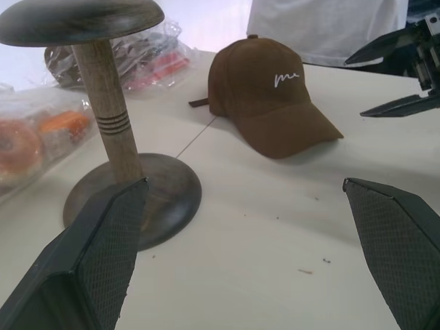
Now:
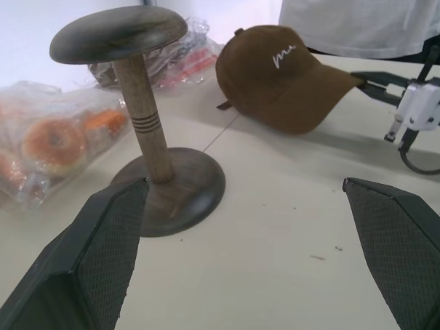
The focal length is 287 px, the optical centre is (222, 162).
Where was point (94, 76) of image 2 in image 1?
[54, 75]
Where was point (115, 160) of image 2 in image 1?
[76, 167]
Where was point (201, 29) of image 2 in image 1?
[172, 31]
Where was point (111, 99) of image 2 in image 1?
[73, 99]
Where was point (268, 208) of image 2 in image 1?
[249, 219]
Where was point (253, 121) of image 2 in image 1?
[228, 126]
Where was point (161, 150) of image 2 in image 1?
[131, 154]
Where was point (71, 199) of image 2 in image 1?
[22, 212]
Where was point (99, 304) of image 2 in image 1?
on the gripper
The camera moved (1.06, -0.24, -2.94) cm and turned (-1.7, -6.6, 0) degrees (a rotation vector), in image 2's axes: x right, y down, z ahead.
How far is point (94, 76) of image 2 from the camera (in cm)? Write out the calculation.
Match in image 1: (54, 75)
Lens distortion: small
Corrected for the turn = (54, 75) rotated by (1.7, 6.6, 0) degrees = (94, 71)
Disparity in y = 71 - 76 = -5 px, too small to triangulate
Depth: about 66.2 cm
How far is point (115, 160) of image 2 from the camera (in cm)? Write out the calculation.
Match in image 1: (76, 167)
Lens distortion: small
Corrected for the turn = (76, 167) rotated by (1.7, 6.6, 0) degrees = (115, 158)
Disparity in y = 158 - 160 = -2 px, too small to triangulate
Depth: about 44.2 cm
